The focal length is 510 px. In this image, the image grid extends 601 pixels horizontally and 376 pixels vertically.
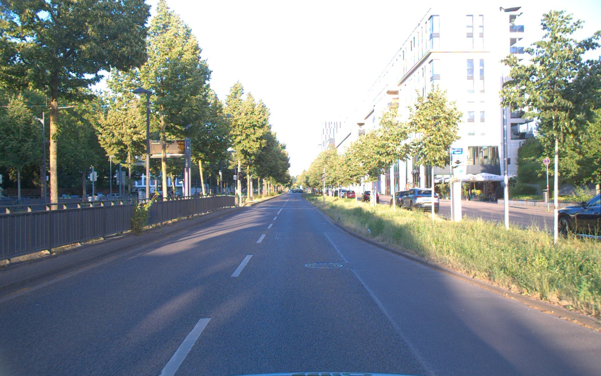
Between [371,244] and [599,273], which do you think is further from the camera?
[371,244]

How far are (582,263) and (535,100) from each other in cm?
495

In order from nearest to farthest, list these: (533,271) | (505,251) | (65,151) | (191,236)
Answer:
(533,271), (505,251), (191,236), (65,151)

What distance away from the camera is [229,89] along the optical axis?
5052 cm

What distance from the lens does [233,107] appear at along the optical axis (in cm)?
4953

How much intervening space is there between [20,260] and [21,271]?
652 millimetres

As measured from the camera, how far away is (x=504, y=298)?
23.7 feet

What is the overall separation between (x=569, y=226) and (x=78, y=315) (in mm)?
11456

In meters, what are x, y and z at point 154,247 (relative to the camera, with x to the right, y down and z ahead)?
(-4.03, 1.57, 13.46)

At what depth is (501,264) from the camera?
9.04 m

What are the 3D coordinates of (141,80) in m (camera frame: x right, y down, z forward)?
(-6.98, -4.26, 21.56)

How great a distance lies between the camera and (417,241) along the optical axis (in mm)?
12805

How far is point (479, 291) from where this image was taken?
25.6ft

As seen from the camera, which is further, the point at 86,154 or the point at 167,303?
the point at 86,154

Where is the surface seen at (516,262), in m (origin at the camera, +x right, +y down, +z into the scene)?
(3.55, 1.24, 8.48)

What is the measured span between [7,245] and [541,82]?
1147 centimetres

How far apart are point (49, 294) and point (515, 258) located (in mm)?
7824

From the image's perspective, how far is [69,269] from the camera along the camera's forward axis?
918 cm

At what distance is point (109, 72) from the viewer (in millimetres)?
11041

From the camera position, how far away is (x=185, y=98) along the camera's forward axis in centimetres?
2061

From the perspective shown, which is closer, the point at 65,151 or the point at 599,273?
the point at 599,273

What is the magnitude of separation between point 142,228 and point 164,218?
346 cm

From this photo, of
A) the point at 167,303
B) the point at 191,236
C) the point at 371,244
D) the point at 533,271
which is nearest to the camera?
the point at 167,303
